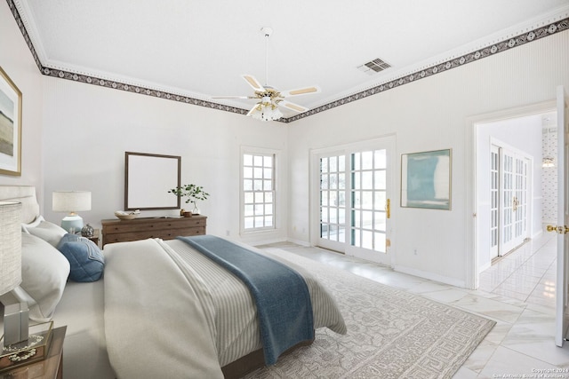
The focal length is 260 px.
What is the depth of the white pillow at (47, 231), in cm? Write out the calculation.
Opposite edges: (22, 224), (58, 244)
Actual span ≈ 30.2 cm
Span in pixels = √((58 - 22)² + (244 - 224)²) = 41 px
Depth = focal length × actual span / span in pixels = 260 × 30.2 / 41 = 191.5 cm
